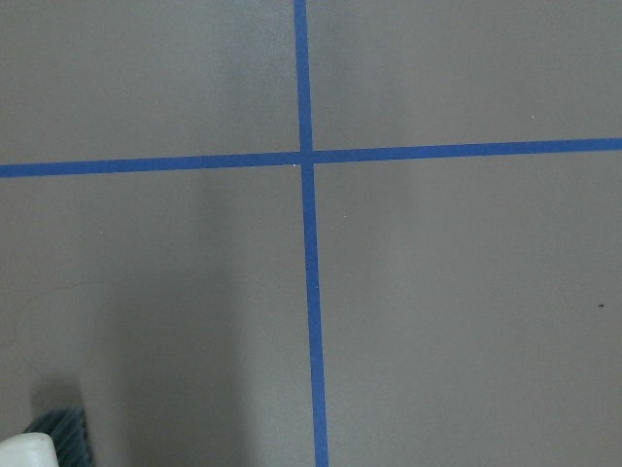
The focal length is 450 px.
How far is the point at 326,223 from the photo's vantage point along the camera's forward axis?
35.3cm

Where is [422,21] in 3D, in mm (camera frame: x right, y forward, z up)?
(89, 364, 170)

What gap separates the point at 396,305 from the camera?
0.35 metres

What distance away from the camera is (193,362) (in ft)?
1.13

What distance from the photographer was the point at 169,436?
0.34m

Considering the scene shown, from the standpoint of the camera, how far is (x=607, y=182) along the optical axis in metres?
0.36

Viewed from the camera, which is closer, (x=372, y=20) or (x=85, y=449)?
(x=85, y=449)

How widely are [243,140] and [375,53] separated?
12.7cm

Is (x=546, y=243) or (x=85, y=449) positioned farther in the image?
(x=546, y=243)

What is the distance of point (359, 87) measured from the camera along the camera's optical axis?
1.178 ft

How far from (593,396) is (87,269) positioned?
16.01 inches

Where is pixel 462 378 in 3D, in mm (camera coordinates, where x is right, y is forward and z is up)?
(117, 350, -114)

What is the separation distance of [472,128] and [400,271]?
129 mm

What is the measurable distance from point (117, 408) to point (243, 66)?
0.28m

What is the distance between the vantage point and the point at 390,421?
346 mm

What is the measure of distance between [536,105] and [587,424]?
25.6 cm

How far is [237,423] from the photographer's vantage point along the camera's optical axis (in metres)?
0.34

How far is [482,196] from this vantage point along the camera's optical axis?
35.9 cm

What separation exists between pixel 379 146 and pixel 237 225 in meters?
0.13

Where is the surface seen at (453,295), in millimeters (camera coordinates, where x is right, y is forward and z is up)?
(111, 354, -50)
